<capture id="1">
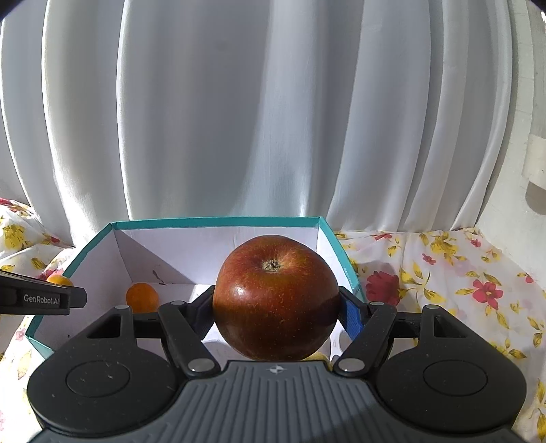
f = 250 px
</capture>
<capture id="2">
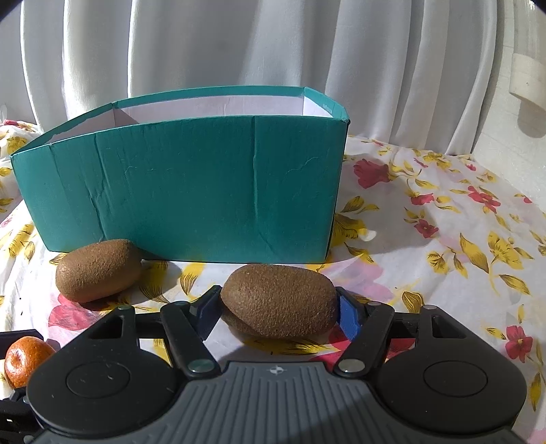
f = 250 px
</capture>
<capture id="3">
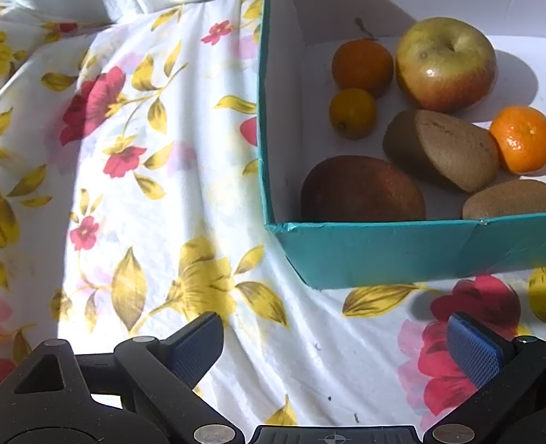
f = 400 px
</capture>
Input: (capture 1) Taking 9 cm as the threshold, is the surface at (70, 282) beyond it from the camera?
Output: Yep.
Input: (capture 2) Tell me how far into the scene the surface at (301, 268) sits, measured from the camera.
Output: Around 14.2 cm.
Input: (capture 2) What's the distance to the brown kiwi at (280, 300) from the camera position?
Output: Looks like 12.3 cm.
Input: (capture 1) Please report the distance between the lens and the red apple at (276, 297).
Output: Somewhere near 9.6 cm.
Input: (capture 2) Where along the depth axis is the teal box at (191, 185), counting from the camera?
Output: It's 14.6 cm away.
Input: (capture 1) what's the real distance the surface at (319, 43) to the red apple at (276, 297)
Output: Straight line: 33.5 cm.
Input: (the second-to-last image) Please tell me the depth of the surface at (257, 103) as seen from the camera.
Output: Depth: 29.7 cm.
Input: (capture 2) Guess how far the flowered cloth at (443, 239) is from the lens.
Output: Depth: 21.7 cm.
